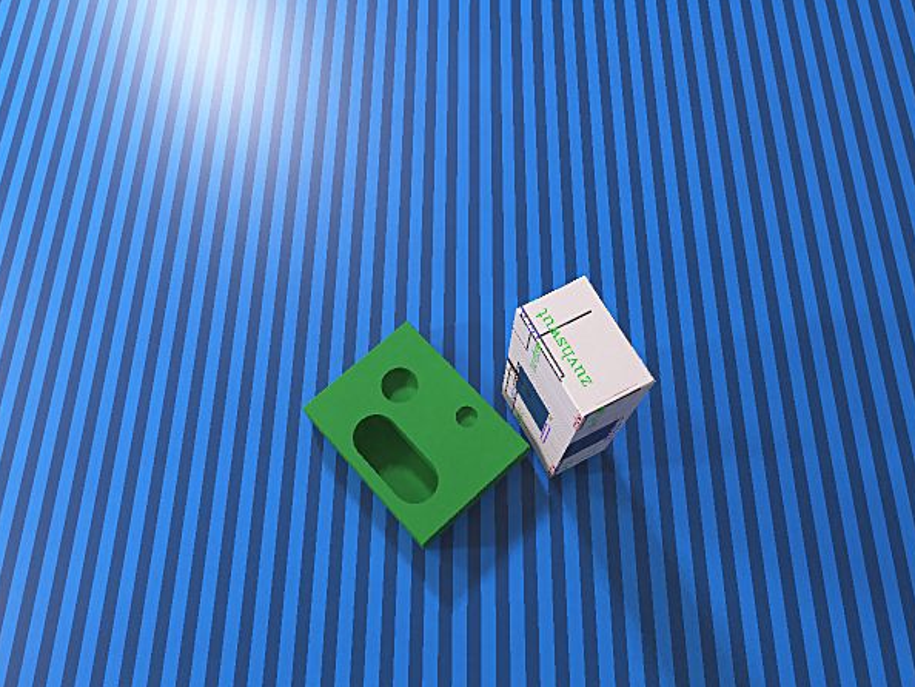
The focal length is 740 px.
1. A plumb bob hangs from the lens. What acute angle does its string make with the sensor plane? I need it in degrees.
68°
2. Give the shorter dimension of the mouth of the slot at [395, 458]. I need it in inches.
1 inch
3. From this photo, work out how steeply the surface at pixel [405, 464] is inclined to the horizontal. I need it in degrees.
0°
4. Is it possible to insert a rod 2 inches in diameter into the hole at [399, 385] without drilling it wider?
no
